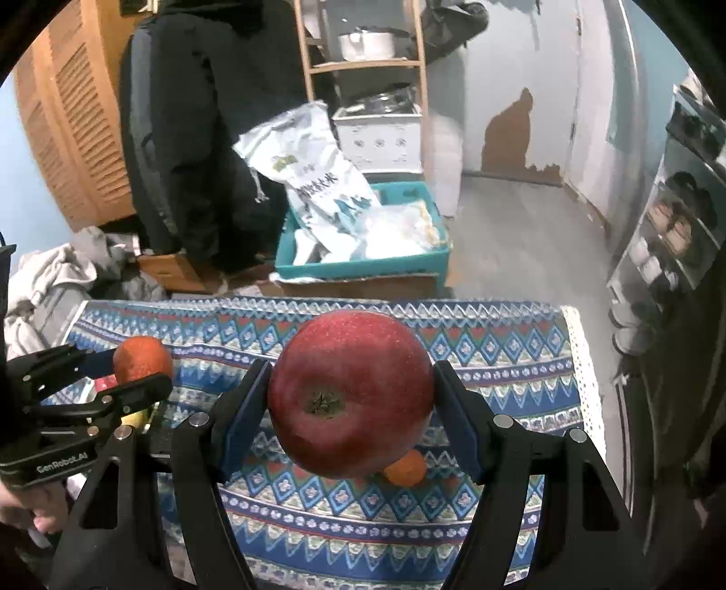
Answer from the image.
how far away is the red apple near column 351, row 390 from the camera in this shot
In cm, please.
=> approximately 8.1 cm
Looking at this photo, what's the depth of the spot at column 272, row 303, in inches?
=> approximately 17.0 in
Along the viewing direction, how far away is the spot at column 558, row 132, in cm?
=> approximately 105.3 cm
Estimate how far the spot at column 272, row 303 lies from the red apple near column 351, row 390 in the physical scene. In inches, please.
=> approximately 14.7 in
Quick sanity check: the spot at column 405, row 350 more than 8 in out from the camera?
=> no
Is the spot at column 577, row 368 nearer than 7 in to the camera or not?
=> no
